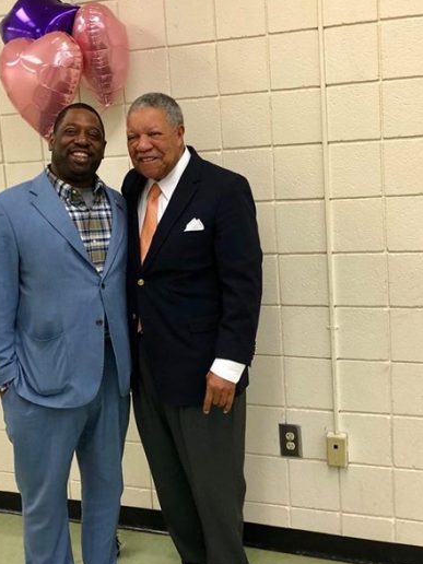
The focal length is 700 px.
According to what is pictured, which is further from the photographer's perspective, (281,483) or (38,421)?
(281,483)

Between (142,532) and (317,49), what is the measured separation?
191 centimetres

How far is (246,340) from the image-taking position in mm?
2024

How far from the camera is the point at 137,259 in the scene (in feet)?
6.91

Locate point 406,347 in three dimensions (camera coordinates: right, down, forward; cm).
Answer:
(64, 21, 233)

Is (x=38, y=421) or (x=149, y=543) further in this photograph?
(x=149, y=543)

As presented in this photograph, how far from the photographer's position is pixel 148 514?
278 centimetres

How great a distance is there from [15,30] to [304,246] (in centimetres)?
125

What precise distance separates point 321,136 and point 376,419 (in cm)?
96

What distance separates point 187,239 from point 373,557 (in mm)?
1333

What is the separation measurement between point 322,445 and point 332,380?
0.24 metres

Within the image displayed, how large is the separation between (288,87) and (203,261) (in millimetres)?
697

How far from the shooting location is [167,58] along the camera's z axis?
241 centimetres

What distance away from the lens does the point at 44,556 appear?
2.20 m

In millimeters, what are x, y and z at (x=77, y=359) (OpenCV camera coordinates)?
(-392, 223, 2043)

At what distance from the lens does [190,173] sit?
205cm

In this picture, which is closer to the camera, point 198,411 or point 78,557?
point 198,411

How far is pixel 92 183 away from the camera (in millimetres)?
2096

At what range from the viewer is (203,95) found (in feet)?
7.86

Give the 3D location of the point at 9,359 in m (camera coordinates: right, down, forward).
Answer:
(-0.59, 0.22, 2.03)

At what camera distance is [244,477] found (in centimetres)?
238
